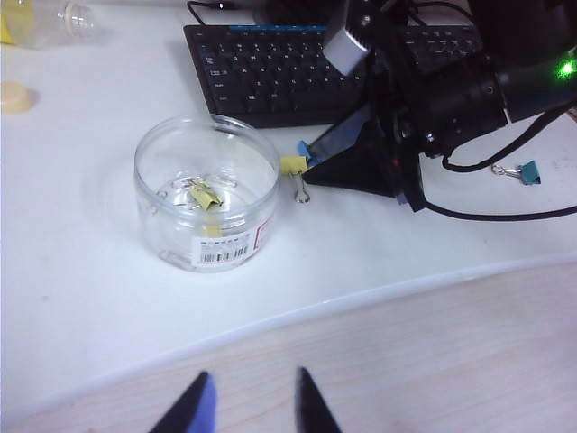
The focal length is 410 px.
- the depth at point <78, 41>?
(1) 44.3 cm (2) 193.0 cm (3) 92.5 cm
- (1) 44.3 cm
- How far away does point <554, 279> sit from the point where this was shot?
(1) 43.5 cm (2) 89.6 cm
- (1) 43.5 cm
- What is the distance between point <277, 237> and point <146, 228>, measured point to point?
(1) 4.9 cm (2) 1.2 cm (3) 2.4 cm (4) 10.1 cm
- (4) 10.1 cm
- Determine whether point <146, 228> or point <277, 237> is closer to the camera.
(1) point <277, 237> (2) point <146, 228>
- (2) point <146, 228>
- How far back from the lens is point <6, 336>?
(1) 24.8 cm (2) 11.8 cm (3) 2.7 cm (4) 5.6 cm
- (1) 24.8 cm
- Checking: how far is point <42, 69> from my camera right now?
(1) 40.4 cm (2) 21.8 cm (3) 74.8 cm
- (1) 40.4 cm
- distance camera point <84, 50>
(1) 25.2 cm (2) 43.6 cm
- (2) 43.6 cm
